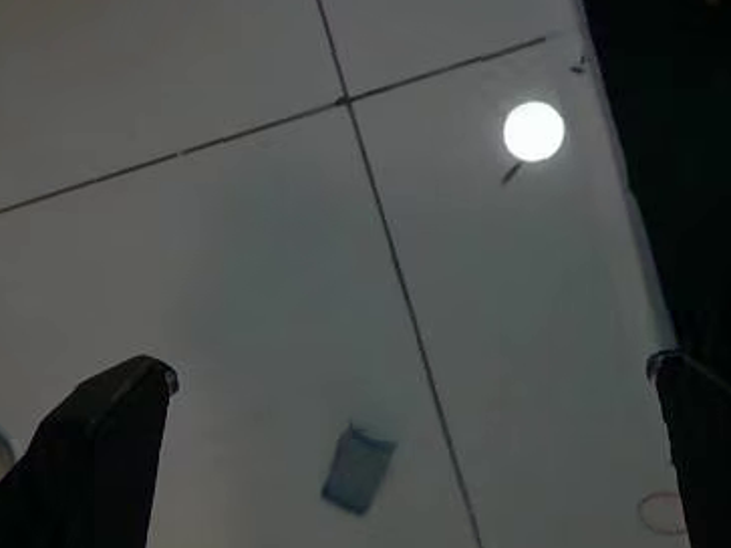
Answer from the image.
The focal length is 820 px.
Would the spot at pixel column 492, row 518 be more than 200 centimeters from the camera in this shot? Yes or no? No
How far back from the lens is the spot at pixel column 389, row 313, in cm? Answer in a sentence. The spot at pixel column 389, row 313 appears at a camera distance of 76.4 centimeters.
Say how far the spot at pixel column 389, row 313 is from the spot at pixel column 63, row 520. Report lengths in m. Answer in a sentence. Going straight from the spot at pixel column 389, row 313 to the spot at pixel column 63, row 520 covers 0.689 meters.
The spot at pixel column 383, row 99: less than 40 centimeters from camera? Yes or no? No
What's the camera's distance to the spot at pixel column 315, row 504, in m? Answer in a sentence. The depth of the spot at pixel column 315, row 504 is 0.839 meters.
